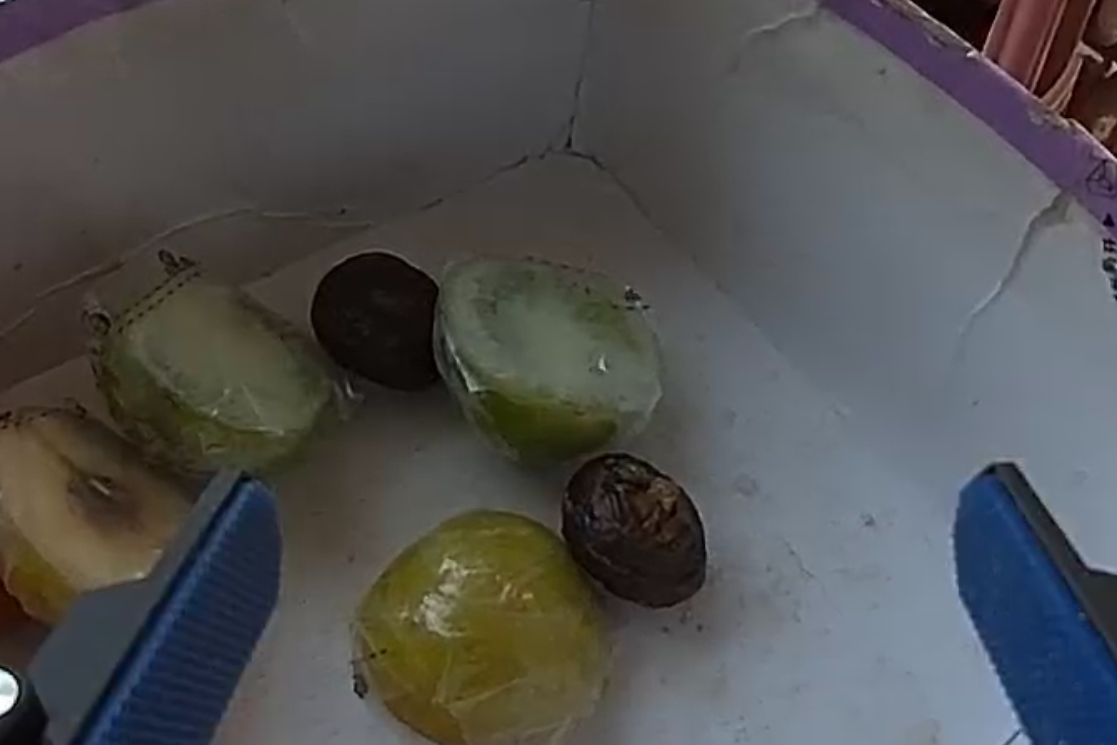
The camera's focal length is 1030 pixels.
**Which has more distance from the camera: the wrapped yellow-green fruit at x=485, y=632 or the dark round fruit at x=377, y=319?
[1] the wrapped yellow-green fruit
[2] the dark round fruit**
2

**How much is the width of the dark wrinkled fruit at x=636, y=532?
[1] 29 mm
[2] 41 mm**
2

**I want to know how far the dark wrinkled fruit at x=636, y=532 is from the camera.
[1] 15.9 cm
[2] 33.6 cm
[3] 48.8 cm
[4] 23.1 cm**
4

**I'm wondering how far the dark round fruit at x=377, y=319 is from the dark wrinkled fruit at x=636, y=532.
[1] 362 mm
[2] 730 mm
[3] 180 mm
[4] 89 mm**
4

